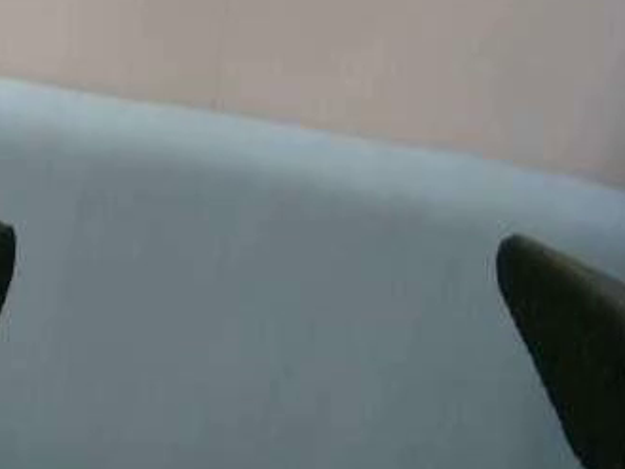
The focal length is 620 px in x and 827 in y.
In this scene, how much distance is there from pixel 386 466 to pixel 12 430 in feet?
1.541

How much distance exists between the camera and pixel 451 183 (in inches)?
30.18

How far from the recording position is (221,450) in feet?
2.481

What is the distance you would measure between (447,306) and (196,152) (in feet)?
1.085

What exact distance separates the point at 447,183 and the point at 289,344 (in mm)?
233

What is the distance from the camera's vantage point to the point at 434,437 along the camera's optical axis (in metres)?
0.813

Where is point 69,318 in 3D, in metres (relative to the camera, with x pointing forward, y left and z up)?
(0.695, 0.288, -0.074)

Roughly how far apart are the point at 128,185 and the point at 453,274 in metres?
0.388

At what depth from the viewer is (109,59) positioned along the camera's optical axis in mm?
694

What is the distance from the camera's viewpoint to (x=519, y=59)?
2.601 ft

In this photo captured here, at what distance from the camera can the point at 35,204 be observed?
65.8 centimetres

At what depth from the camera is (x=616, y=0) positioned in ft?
2.601

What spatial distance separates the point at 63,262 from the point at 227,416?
24.1 centimetres

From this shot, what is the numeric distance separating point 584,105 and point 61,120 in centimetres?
62.5

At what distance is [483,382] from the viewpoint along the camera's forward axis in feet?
2.655

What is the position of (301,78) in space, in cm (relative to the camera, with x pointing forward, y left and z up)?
(74.7, 1.7, 13.9)

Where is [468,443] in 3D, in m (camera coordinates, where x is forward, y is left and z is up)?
(0.826, -0.193, -0.200)

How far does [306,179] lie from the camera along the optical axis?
708 millimetres
